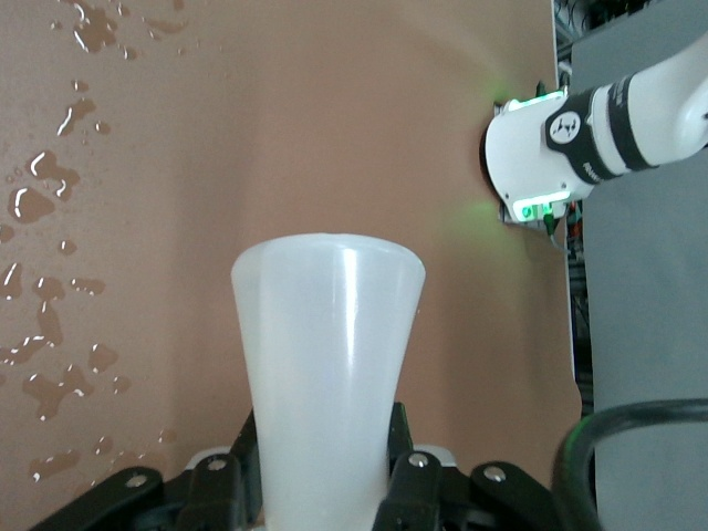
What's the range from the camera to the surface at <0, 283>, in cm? 27.4
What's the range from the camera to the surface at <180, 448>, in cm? 33.3
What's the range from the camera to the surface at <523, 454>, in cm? 62.2
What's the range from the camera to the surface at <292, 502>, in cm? 12.2
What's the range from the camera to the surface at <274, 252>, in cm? 12.0
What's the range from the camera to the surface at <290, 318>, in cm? 12.0
